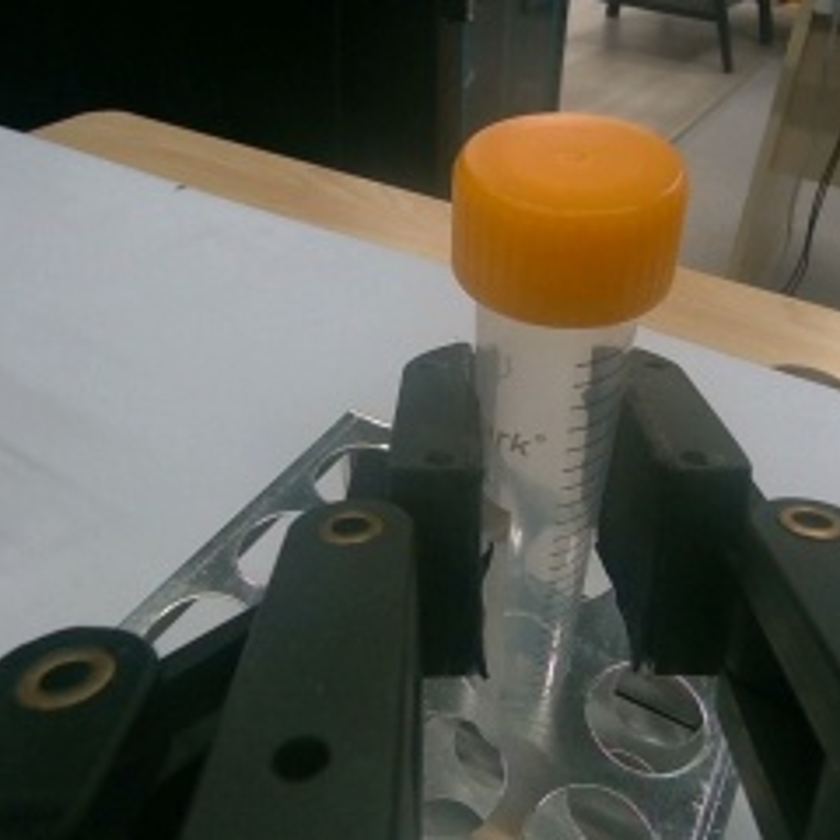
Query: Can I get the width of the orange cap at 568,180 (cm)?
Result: 1.8
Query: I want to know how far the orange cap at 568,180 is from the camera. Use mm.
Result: 58
